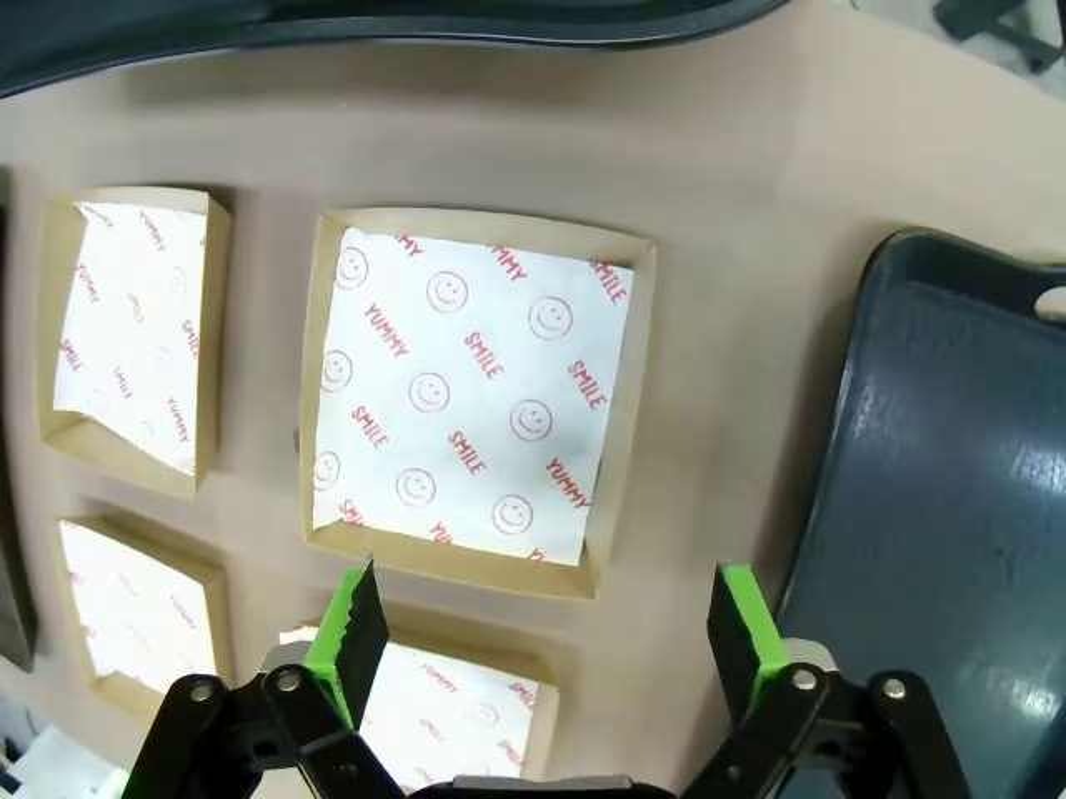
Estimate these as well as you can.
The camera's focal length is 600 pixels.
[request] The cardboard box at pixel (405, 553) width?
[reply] 5.8 inches
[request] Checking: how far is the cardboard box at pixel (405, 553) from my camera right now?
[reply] 10.7 inches
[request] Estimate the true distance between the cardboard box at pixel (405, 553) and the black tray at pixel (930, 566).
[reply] 9.9 inches
